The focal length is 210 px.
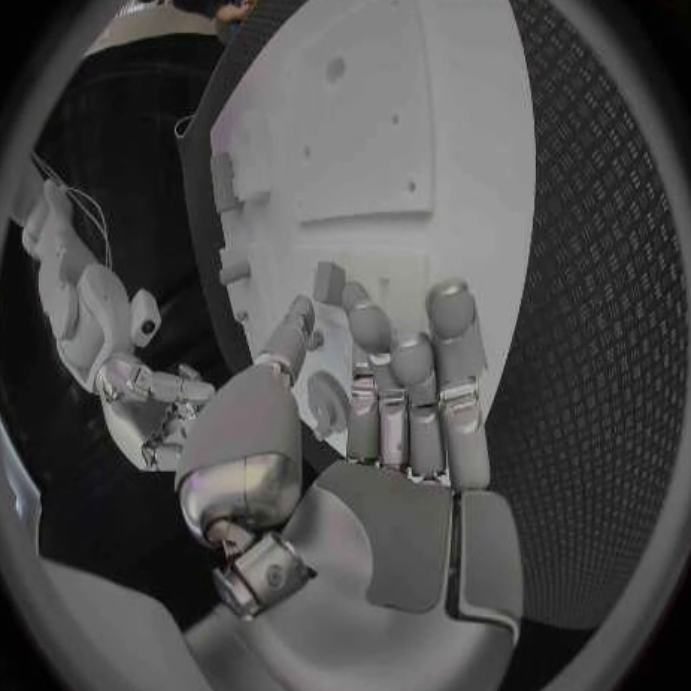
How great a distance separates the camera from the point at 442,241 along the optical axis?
95mm

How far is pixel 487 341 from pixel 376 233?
82mm

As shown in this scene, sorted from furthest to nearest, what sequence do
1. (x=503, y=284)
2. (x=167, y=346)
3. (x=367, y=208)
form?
(x=167, y=346), (x=367, y=208), (x=503, y=284)

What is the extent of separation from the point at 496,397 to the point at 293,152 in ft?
0.654

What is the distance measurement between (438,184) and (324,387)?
16.8cm

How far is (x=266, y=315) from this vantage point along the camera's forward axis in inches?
9.57

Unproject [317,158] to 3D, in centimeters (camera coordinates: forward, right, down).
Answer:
(11.8, -1.9, -10.2)

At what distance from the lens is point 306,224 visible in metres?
0.155

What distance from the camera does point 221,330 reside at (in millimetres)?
483

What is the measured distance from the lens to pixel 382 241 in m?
0.118

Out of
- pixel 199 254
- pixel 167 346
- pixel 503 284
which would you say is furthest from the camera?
pixel 167 346

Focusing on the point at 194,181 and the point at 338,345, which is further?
the point at 194,181

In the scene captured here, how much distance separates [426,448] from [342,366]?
4.39 inches

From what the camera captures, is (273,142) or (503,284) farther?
(273,142)

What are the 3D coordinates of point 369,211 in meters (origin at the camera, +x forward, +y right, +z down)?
(0.108, 0.014, -0.062)

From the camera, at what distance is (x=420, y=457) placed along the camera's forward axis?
0.092m

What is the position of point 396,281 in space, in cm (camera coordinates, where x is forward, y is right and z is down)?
(11.4, 2.9, -3.0)

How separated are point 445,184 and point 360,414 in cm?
10.8

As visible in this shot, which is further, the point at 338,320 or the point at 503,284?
the point at 338,320

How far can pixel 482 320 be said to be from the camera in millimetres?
95

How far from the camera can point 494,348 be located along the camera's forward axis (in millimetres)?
94

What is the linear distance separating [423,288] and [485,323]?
0.037 meters

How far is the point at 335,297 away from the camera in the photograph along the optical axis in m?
0.135
